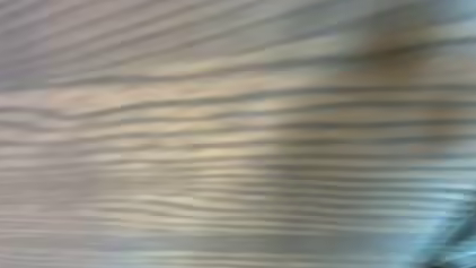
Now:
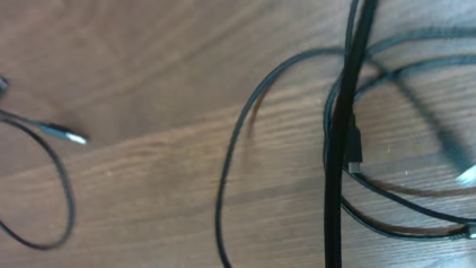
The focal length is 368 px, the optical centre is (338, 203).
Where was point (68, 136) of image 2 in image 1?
out of view
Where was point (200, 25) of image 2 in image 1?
out of view
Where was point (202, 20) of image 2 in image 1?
out of view
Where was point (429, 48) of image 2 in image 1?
out of view
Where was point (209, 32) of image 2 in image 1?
out of view
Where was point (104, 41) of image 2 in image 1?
out of view
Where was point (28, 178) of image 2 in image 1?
out of view
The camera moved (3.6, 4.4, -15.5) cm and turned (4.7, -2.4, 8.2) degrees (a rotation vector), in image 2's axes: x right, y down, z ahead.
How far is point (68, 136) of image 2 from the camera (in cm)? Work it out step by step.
Same point in image 1: out of view, so can't triangulate
Depth by eye ≈ 32.1 cm
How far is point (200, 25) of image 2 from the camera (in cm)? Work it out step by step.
Same point in image 1: out of view, so can't triangulate
Depth by eye ≈ 27.3 cm
